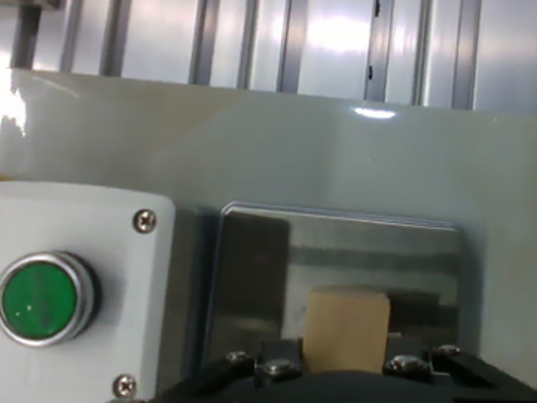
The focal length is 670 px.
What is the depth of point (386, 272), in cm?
27.9
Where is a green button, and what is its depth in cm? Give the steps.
Location: (40, 299)
Edge pixels: (0, 300), (76, 300)
Size in the image = 76 - 0 = 76 px
Real size ≈ 2.3 cm
Depth = focal length × real size / size in the image = 670 × 2.3 / 76 = 20.3 cm
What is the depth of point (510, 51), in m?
0.306
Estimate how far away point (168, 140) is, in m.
0.297
